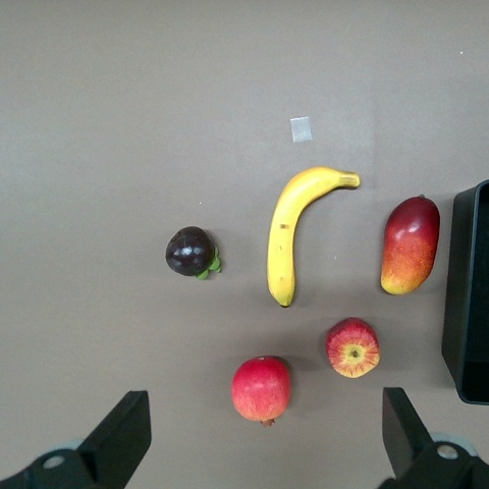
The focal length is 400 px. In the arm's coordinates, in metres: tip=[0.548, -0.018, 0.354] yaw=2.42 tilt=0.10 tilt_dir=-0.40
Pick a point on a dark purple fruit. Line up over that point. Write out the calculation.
Dark purple fruit: pixel (189, 251)
Where the gripper would land: (312, 263)
Gap right in the image ≈ -0.144 m
Gap up in the image ≈ 0.024 m
Image right, in the arm's axes = (cos(yaw), sin(yaw)) = (cos(2.42), sin(2.42)) = (-0.751, 0.661)
Image up, in the arm's axes = (-sin(yaw), cos(yaw)) = (-0.661, -0.751)
Move = gap right × image right + gap up × image up = -0.144 × (-0.751, 0.661) + 0.024 × (-0.661, -0.751) = (0.092, -0.113) m
Goal = tip + move = (0.548, -0.018) + (0.092, -0.113) = (0.640, -0.131) m
Length of the move = √(0.092² + (-0.113)²) = 0.146 m
Lined up already (within 0.02 m)? 0.146 ≥ 0.02, so no
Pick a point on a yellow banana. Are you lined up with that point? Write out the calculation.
Yellow banana: pixel (290, 235)
Where the gripper would land: (312, 263)
Gap right in the image ≈ -0.024 m
Gap up in the image ≈ 0.040 m
Image right, in the arm's axes = (cos(yaw), sin(yaw)) = (cos(2.42), sin(2.42)) = (-0.751, 0.661)
Image up, in the arm's axes = (-sin(yaw), cos(yaw)) = (-0.661, -0.751)
Move = gap right × image right + gap up × image up = -0.024 × (-0.751, 0.661) + 0.040 × (-0.661, -0.751) = (-0.008, -0.046) m
Goal = tip + move = (0.548, -0.018) + (-0.008, -0.046) = (0.540, -0.064) m
Length of the move = √((-0.008)² + (-0.046)²) = 0.047 m
Lined up (within 0.02 m)? 0.047 ≥ 0.02, so no
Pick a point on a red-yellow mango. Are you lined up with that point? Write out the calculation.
Red-yellow mango: pixel (410, 245)
Where the gripper would land: (312, 263)
Gap right in the image ≈ 0.115 m
Gap up in the image ≈ 0.030 m
Image right, in the arm's axes = (cos(yaw), sin(yaw)) = (cos(2.42), sin(2.42)) = (-0.751, 0.661)
Image up, in the arm's axes = (-sin(yaw), cos(yaw)) = (-0.661, -0.751)
Move = gap right × image right + gap up × image up = 0.115 × (-0.751, 0.661) + 0.030 × (-0.661, -0.751) = (-0.106, 0.053) m
Goal = tip + move = (0.548, -0.018) + (-0.106, 0.053) = (0.442, 0.035) m
Length of the move = √((-0.106)² + 0.053²) = 0.119 m
Lined up (within 0.02 m)? 0.119 ≥ 0.02, so no
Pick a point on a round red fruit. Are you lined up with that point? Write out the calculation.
Round red fruit: pixel (262, 388)
Where the gripper would land: (312, 263)
Gap right in the image ≈ -0.058 m
Gap up in the image ≈ -0.143 m
Image right, in the arm's axes = (cos(yaw), sin(yaw)) = (cos(2.42), sin(2.42)) = (-0.751, 0.661)
Image up, in the arm's axes = (-sin(yaw), cos(yaw)) = (-0.661, -0.751)
Move = gap right × image right + gap up × image up = -0.058 × (-0.751, 0.661) + (-0.143) × (-0.661, -0.751) = (0.138, 0.069) m
Goal = tip + move = (0.548, -0.018) + (0.138, 0.069) = (0.686, 0.051) m
Length of the move = √(0.138² + 0.069²) = 0.154 m
Lined up (within 0.02 m)? 0.154 ≥ 0.02, so no
